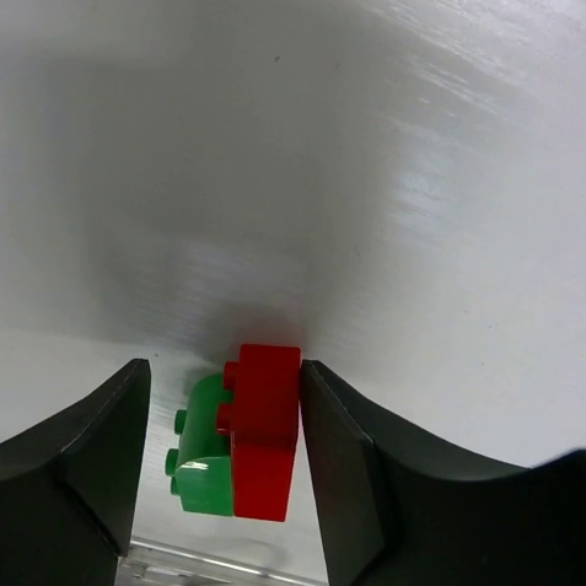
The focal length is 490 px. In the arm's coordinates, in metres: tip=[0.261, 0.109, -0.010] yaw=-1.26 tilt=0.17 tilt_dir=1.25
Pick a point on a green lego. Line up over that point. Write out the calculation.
Green lego: pixel (197, 466)
Where the gripper would land: (223, 367)
Offset right in the picture ≈ -0.006 m
Offset up in the picture ≈ -0.024 m
Picture right, in the arm's axes = (cos(yaw), sin(yaw)) = (cos(-1.26), sin(-1.26)) = (0.306, -0.952)
Picture up, in the arm's axes = (-sin(yaw), cos(yaw)) = (0.952, 0.306)
Move = offset right × picture right + offset up × picture up = -0.006 × (0.306, -0.952) + (-0.024) × (0.952, 0.306) = (-0.025, -0.002) m
New position = tip + move = (0.261, 0.109) + (-0.025, -0.002) = (0.236, 0.107) m
Length of the move = √((-0.025)² + (-0.002)²) = 0.025 m
Already lined up (within 0.02 m)? 0.025 ≥ 0.02, so no
